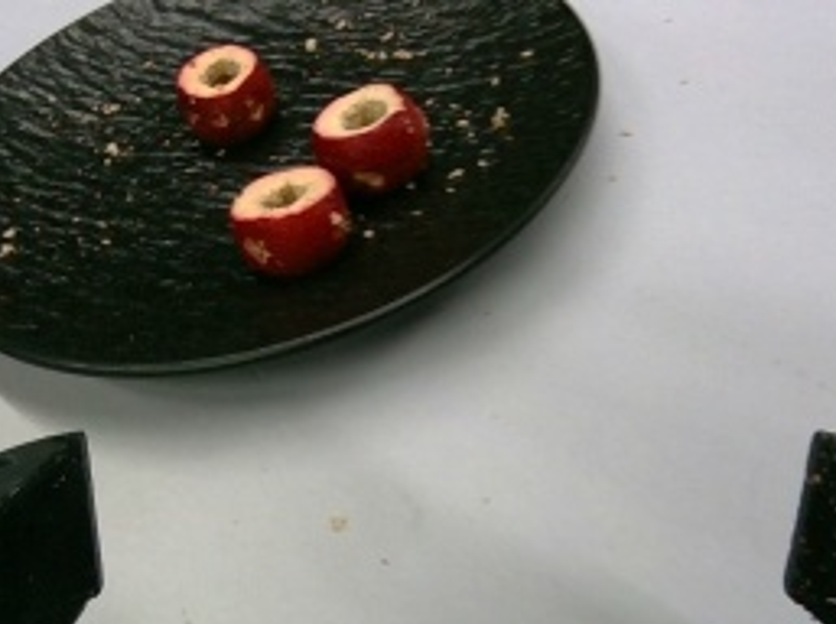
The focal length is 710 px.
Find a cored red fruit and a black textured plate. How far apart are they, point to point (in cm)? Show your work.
Cored red fruit: at (226, 92), depth ≈ 21.1 cm
Black textured plate: at (76, 261), depth ≈ 19.9 cm
Offset across the image ≈ 6.6 cm
Depth offset = 21.1 - 19.9 = 1.2 cm
Straight-line distance = √(offset across the image² + depth offset²) = √(6.6² + 1.2²) = 6.7 cm
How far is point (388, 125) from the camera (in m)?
0.183
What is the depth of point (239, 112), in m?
0.215
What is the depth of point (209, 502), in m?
0.161
